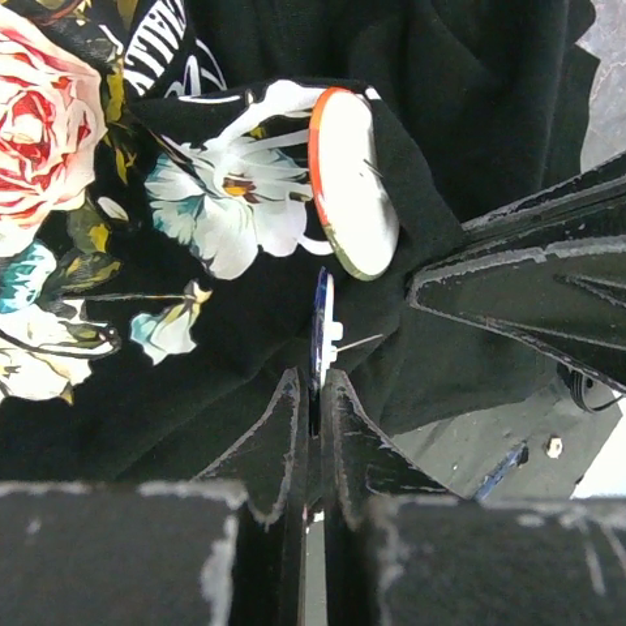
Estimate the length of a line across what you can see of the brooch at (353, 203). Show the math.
Actual size ≈ 4.2 cm
Edges: (326, 90), (373, 280)
Size in the image = sqrt((373 - 326)^2 + (280 - 90)^2) = 196 px
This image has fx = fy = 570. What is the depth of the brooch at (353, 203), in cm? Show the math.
Distance from the camera = focal length * actual size / size in the image = 570 * 4.2 / 196 = 12.2 cm
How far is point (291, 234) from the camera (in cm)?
17.2
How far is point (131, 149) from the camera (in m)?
0.17
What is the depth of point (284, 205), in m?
0.17
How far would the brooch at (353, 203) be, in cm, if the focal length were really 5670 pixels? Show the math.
Distance from the camera = focal length * actual size / size in the image = 5670 * 4.2 / 196 = 121.5 cm
